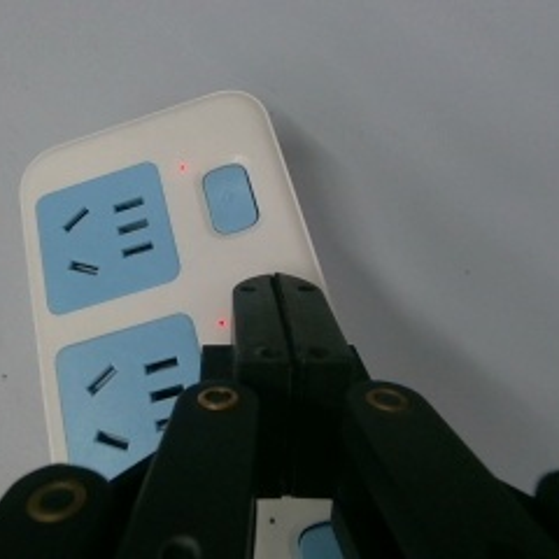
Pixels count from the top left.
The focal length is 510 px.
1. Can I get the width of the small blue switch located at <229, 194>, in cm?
1.1 centimeters
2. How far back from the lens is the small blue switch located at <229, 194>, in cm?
12.3 centimeters
